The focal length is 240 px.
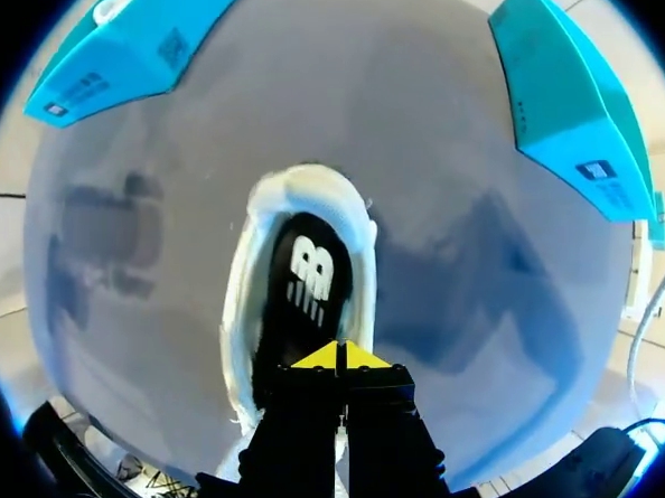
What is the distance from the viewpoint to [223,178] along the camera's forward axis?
0.188 meters

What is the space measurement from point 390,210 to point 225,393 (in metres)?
0.248

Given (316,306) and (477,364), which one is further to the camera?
(477,364)

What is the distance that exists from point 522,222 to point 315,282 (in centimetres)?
23.8

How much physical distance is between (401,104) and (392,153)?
2.27 inches

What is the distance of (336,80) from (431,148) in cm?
11.5

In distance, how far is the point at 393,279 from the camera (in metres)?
0.200

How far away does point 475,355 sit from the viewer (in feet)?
0.688

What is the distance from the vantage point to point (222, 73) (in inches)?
7.14

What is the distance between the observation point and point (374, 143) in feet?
0.633

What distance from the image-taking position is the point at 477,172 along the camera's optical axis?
199 mm

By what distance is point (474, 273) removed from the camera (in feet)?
0.668

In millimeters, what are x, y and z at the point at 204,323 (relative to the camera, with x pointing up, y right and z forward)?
(-70, -123, 194)

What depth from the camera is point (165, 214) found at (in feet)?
0.613

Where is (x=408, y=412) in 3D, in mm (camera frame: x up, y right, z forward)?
(-51, 23, 58)

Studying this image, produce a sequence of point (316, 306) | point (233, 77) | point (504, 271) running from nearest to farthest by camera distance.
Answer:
point (316, 306) < point (233, 77) < point (504, 271)

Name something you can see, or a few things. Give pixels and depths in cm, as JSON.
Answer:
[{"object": "black insole", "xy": [305, 273], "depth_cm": 15.5}]
